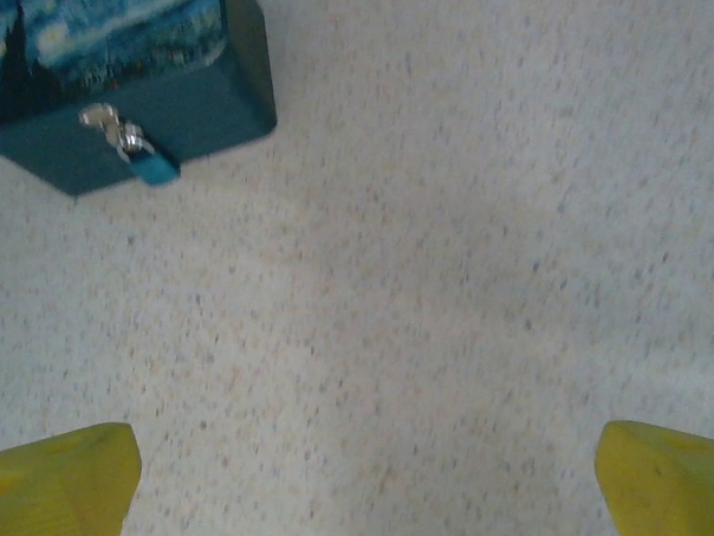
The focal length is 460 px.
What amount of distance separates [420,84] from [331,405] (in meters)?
0.205

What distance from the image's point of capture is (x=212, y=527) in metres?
0.234

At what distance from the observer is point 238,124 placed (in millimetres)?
296

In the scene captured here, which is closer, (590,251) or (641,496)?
(641,496)

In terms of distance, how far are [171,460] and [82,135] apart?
19.8 cm

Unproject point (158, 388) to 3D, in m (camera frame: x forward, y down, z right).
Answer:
(0.268, 0.070, -0.115)

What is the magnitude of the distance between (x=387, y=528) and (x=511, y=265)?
14.4 cm

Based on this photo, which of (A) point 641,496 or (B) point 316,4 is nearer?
(A) point 641,496

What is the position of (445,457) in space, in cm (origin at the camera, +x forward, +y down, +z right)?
(22.0, 9.1, 4.2)

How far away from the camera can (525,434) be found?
0.215 meters

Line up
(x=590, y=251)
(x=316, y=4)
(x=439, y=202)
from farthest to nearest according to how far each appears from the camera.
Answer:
(x=316, y=4), (x=439, y=202), (x=590, y=251)

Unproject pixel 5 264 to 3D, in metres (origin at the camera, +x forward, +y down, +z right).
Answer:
(0.330, -0.003, -0.253)

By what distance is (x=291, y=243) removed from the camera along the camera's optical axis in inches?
11.04

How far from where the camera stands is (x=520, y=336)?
23.1cm

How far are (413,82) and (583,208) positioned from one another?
13.4cm

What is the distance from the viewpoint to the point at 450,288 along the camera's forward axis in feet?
0.814

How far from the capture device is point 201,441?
251 millimetres

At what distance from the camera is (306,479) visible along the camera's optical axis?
0.759 ft

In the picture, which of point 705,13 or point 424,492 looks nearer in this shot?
point 424,492

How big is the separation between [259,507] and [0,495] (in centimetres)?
18.9

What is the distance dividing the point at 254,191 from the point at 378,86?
0.107 m

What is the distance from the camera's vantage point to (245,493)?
236mm

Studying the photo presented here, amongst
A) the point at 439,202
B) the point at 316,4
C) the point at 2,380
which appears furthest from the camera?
the point at 316,4
